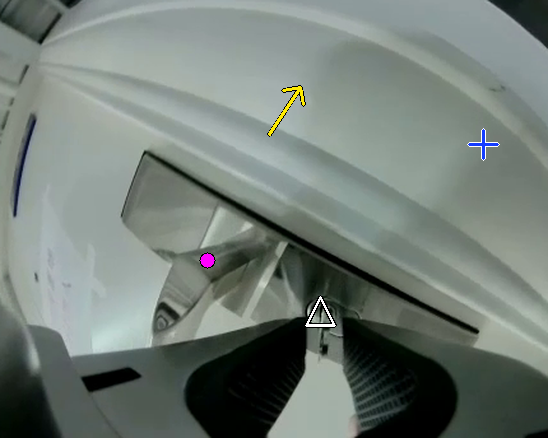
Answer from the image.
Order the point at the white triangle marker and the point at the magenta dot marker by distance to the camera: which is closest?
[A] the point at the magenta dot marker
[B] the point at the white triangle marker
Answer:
[A]
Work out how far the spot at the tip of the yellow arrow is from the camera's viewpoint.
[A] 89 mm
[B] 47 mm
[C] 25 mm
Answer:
[A]
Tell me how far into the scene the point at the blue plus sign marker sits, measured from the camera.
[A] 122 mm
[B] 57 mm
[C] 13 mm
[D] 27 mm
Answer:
[B]
